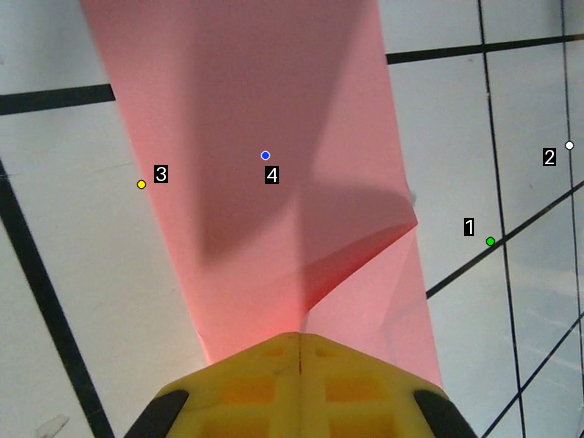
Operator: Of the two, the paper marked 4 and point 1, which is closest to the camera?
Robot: paper marked 4
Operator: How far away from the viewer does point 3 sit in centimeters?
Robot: 9.0
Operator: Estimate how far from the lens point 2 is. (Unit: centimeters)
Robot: 24.2
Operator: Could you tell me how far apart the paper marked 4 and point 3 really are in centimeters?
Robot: 3.7
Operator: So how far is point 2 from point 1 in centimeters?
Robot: 11.7
